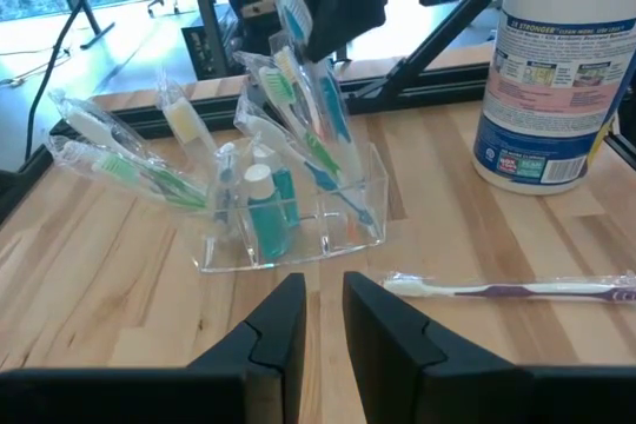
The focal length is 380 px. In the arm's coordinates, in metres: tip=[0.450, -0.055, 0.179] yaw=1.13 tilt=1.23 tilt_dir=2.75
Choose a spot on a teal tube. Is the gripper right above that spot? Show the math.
Teal tube: at (270, 214)
Where the gripper would land: below the picture
Offset right in the picture: about -0.047 m
Offset up in the picture: about 0.180 m
Picture right, in the arm's axes = (cos(yaw), sin(yaw)) = (cos(1.13), sin(1.13)) = (0.427, 0.904)
Picture up, in the arm's axes = (-sin(yaw), cos(yaw)) = (-0.904, 0.427)
Move = offset right * picture right + offset up * picture up = -0.047 * (0.427, 0.904) + 0.180 * (-0.904, 0.427) = (-0.183, 0.034) m
New position = tip + move = (0.450, -0.055) + (-0.183, 0.034) = (0.267, -0.021) m
Distance to move = sqrt((-0.183)^2 + 0.034^2) = 0.186 m
Lined up (within 0.02 m)? 0.186 >= 0.02, so no
